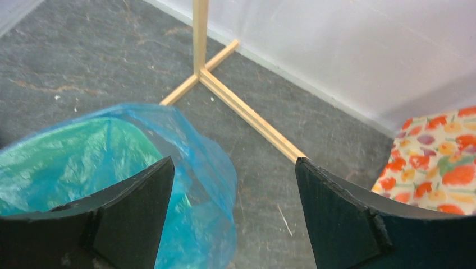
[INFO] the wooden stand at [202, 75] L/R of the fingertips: left
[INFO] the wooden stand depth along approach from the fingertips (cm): 36.3
